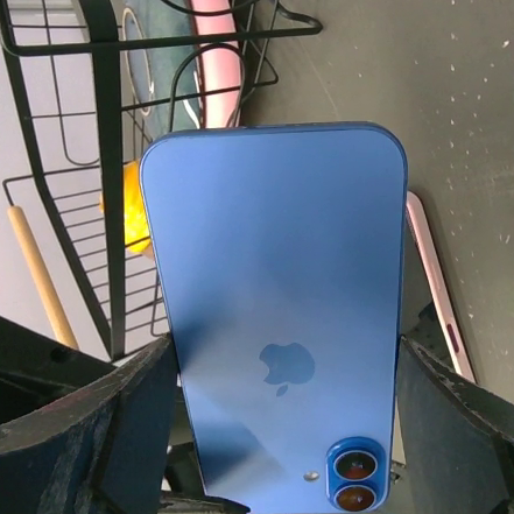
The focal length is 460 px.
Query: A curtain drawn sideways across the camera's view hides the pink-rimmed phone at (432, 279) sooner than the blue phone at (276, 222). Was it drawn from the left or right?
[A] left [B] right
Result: B
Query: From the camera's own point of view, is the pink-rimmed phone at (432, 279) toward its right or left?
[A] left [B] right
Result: B
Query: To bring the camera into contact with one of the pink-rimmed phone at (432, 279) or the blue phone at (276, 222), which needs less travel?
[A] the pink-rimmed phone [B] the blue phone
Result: B
